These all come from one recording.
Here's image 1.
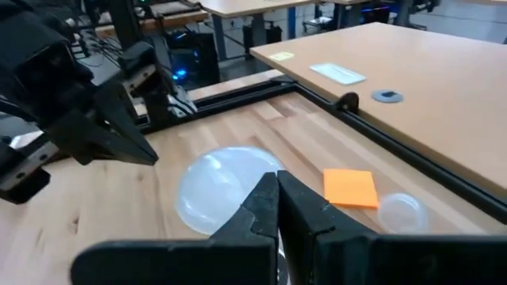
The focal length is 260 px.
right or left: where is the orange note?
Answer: right
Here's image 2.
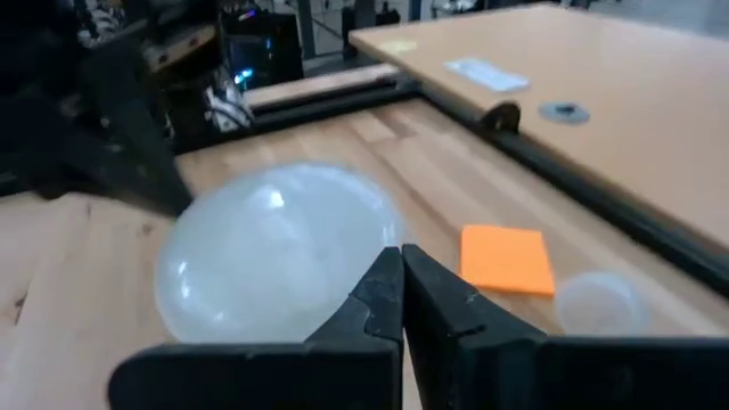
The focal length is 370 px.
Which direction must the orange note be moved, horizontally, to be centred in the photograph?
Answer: left
